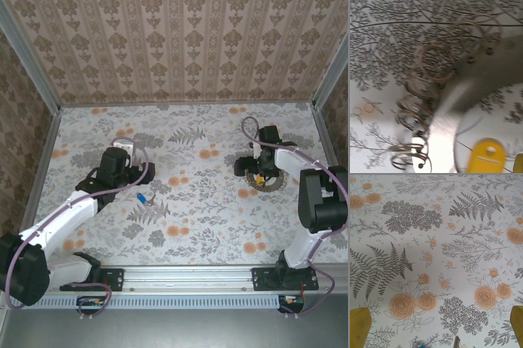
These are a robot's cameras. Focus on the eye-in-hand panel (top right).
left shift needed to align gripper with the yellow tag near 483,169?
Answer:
No
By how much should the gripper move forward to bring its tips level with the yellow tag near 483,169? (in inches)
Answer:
Looks like 0.6 inches.
